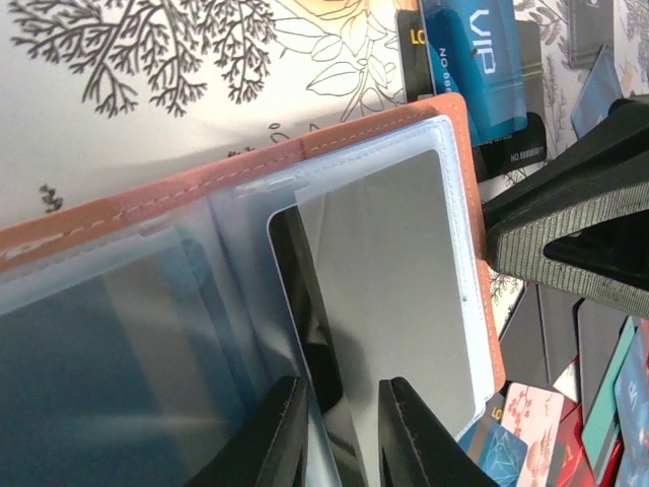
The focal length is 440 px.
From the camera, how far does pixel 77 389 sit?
0.072m

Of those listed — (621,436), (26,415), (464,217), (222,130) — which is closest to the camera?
(26,415)

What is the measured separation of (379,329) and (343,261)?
21 mm

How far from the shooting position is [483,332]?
0.451 feet

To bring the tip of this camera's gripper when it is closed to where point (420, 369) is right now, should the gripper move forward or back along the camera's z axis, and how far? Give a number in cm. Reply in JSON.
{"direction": "forward", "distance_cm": 2.2}

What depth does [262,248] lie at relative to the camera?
0.086 m

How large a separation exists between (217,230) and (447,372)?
0.080 meters

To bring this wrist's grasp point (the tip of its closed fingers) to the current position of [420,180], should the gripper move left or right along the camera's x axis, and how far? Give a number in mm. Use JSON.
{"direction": "right", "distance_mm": 20}

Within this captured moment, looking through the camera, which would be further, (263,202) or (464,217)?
(464,217)

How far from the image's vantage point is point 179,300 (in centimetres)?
8.1

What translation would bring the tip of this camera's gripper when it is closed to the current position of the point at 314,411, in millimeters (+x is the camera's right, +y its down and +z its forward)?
(-7, 3, 1)

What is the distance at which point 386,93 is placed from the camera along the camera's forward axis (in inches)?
4.70

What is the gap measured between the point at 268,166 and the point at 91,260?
1.46 inches

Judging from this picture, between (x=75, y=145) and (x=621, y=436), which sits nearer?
(x=75, y=145)

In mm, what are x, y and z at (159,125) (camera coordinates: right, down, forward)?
(-31, -22, 83)

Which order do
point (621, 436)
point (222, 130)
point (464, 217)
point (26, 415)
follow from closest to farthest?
point (26, 415), point (222, 130), point (464, 217), point (621, 436)

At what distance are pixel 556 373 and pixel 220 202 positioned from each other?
18.3 cm

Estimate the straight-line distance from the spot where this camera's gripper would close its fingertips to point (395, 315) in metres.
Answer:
0.025

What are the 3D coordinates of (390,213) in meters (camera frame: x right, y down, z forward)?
(0.016, -0.007, 0.104)

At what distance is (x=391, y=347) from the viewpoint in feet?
0.357

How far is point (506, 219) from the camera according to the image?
0.465 ft

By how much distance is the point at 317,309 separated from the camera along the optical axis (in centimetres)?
9.3

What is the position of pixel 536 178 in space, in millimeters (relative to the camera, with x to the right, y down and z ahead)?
(71, -22, 144)

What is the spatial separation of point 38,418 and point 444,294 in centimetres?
9.4

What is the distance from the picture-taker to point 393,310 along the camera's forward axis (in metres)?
0.108

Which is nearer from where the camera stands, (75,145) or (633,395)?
(75,145)

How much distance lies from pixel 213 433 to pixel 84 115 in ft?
0.208
